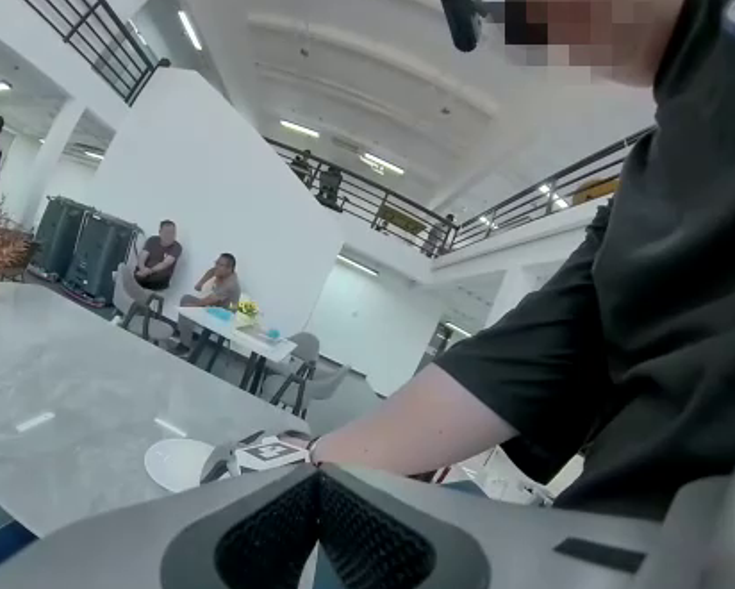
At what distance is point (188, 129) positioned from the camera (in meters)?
2.85

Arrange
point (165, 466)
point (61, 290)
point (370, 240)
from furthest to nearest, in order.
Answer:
point (370, 240)
point (61, 290)
point (165, 466)

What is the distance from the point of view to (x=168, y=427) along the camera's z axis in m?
0.38

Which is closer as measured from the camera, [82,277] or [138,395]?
[138,395]

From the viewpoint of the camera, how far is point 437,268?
188.70 inches

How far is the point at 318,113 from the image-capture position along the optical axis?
549.2 centimetres

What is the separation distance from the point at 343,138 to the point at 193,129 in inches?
146.93

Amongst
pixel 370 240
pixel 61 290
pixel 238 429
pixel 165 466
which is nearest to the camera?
pixel 165 466

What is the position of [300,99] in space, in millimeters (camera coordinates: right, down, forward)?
(-1282, -4362, 5252)

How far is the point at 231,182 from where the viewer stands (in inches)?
115.89

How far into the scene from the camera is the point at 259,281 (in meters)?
3.01

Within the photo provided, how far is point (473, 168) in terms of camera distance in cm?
498.0

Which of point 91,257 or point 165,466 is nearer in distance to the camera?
point 165,466

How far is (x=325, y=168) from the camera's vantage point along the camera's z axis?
6125 millimetres

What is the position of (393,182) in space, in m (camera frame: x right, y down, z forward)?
(0.684, -2.744, 6.593)

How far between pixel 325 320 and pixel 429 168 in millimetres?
4102

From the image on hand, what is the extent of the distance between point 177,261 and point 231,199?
1.01 m

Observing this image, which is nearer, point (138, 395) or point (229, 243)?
point (138, 395)

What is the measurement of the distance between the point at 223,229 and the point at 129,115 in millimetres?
2594

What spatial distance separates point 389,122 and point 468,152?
5.567ft

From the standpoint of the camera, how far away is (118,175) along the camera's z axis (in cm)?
263.3

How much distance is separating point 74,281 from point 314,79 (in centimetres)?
554.8

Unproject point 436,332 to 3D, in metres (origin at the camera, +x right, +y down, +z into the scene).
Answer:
(1.411, 0.762, 5.505)
